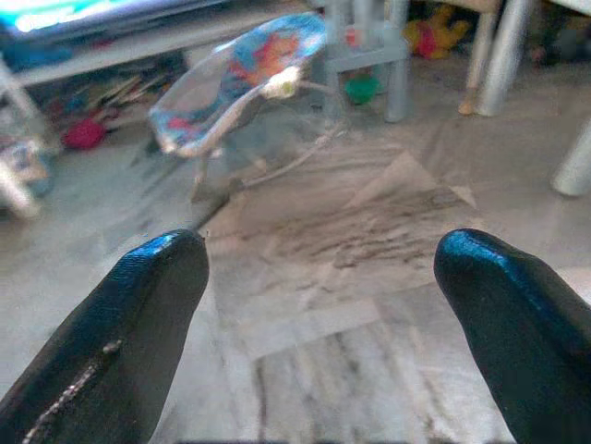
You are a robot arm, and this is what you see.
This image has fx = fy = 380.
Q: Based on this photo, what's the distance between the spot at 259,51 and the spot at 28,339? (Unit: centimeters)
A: 111.2 centimeters
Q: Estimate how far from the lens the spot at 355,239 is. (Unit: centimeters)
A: 102.1 centimeters
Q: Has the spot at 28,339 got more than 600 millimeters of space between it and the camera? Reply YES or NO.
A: YES
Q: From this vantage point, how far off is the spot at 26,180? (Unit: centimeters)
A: 123.3 centimeters
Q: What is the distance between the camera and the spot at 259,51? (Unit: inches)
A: 51.6 inches
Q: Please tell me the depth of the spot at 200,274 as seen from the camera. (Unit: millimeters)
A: 100 millimeters
